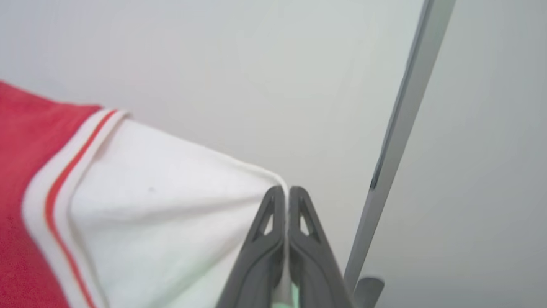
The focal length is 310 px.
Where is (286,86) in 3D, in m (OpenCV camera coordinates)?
(0.015, -0.078, 0.352)

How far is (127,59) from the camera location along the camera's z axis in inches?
13.81

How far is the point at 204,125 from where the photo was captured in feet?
1.215

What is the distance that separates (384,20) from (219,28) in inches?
7.09

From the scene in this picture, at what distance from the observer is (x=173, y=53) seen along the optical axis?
1.147 feet

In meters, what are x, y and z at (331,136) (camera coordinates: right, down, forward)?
(0.071, -0.021, 0.374)

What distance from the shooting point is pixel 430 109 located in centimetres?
37.1

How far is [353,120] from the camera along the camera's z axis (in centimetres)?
36.5

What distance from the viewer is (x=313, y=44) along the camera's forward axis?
0.332 metres

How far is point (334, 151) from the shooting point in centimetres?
38.2

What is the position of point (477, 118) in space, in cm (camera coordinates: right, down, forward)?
(25.5, -4.4, 37.1)

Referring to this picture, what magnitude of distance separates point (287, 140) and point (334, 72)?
0.097 metres

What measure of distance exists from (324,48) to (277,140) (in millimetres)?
119

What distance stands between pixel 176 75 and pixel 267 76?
0.107m

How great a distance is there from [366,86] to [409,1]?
0.098m

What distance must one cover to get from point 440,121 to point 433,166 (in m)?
0.064

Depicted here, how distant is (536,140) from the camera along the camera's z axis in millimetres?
377

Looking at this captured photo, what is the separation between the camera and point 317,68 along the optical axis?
34.1cm
